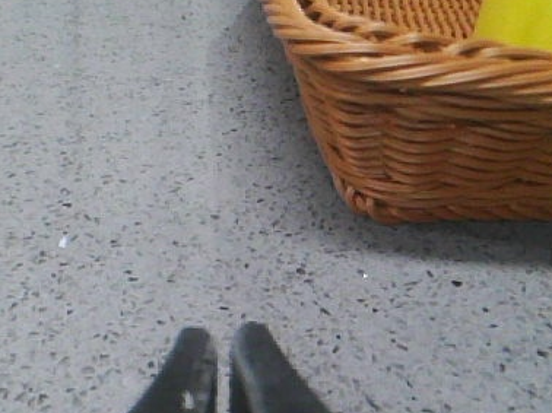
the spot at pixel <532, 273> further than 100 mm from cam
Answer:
Yes
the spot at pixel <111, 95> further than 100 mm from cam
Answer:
Yes
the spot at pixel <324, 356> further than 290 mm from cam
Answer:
No
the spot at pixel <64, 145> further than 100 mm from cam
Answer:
Yes
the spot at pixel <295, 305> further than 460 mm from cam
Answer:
No
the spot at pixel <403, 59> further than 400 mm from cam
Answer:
No
